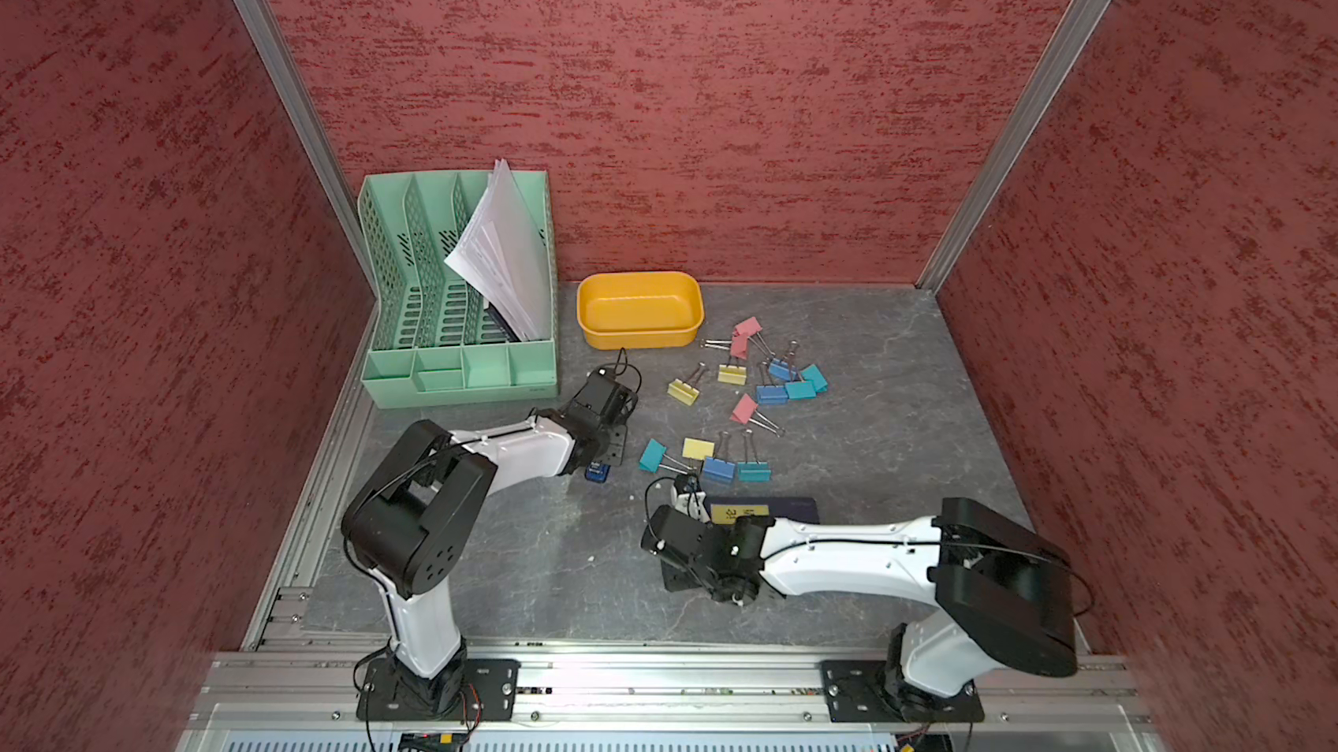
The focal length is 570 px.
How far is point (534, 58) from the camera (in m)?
0.89
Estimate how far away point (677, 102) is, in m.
0.94
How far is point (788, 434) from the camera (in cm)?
100.6
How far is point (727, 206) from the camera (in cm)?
111.5
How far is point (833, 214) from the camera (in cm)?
113.1
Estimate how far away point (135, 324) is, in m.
0.65
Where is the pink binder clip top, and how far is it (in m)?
(750, 326), 1.138 m
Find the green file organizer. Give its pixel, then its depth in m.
(437, 338), 1.132 m
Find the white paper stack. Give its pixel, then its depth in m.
(501, 246), 0.952 m
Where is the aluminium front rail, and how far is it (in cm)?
(758, 690), 76.7 cm
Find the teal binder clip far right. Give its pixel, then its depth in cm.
(814, 374), 105.9 cm
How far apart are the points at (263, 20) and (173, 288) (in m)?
0.42
